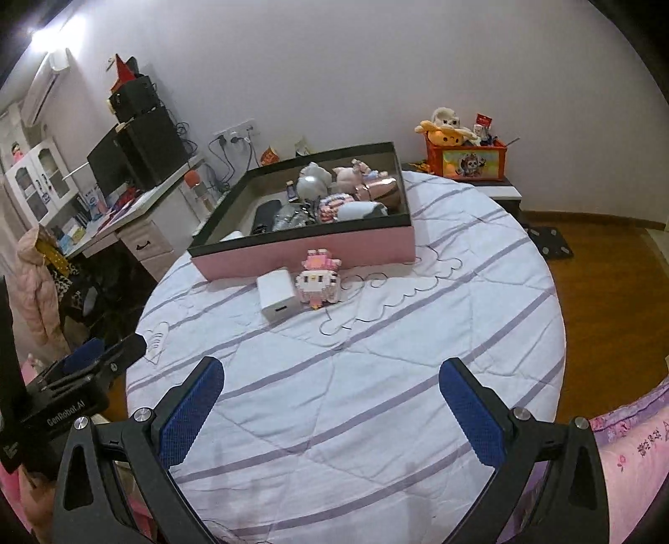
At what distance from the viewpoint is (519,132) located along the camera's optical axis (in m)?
0.84

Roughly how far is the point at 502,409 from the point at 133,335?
0.21 meters

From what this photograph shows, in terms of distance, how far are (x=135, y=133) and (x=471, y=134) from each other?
1401 mm

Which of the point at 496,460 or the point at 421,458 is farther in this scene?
the point at 421,458

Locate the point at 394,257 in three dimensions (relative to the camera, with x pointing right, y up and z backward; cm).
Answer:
(6.9, 3.1, -26.8)

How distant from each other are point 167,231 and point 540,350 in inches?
49.10

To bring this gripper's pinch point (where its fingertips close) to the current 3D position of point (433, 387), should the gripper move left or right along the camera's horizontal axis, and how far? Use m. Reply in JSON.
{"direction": "right", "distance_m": 0.078}

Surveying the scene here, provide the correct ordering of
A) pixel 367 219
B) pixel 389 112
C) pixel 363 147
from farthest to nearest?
pixel 389 112, pixel 363 147, pixel 367 219

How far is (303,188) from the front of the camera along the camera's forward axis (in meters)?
0.37

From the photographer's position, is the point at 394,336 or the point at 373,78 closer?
the point at 394,336

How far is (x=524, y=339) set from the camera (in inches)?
6.75

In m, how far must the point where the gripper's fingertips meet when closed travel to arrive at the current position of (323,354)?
0.10

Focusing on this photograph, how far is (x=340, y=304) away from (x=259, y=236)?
11.7 cm

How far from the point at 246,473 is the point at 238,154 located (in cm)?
137.3

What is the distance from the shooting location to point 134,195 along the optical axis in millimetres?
1040

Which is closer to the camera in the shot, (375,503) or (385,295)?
(375,503)

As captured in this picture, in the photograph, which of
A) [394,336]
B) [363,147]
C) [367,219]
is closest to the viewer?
[394,336]

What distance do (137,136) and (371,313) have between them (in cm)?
126.2

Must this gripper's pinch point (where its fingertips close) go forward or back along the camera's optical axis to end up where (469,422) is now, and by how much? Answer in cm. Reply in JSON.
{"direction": "back", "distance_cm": 5.3}

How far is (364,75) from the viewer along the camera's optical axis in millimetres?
823

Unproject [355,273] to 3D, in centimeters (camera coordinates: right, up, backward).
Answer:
(2.8, 1.5, -27.9)

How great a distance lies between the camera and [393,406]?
0.17 m

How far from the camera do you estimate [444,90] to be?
0.81m

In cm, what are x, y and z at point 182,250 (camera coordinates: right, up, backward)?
(-69.2, 16.9, -106.0)

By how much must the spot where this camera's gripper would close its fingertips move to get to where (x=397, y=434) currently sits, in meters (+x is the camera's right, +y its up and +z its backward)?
(0.047, -0.069, -0.029)

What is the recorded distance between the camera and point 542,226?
3.675 ft

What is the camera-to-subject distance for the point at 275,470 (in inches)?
6.23
